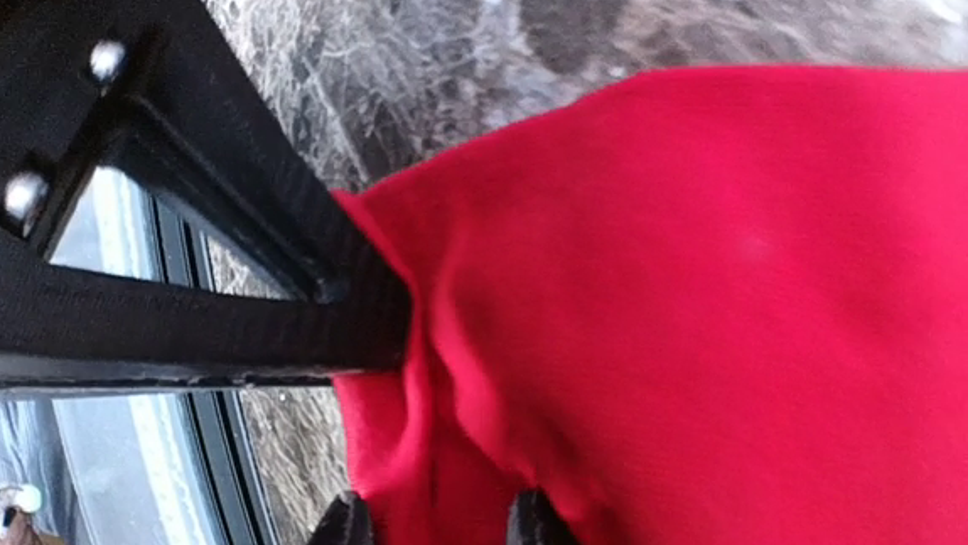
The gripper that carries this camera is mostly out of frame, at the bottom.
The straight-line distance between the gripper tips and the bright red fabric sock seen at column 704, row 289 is 4.8 centimeters.
